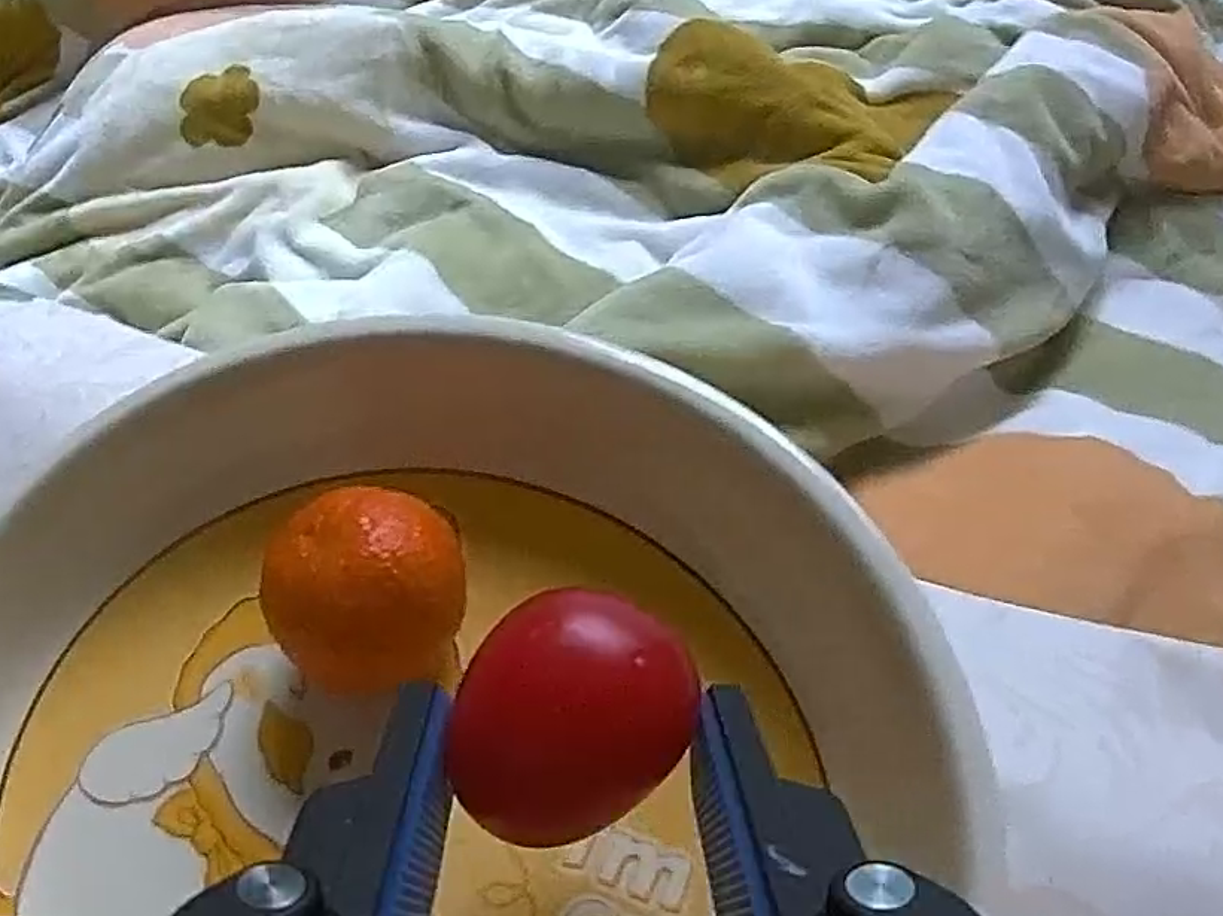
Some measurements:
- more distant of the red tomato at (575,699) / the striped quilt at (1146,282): The striped quilt.
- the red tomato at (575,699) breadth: 2.8 centimetres.
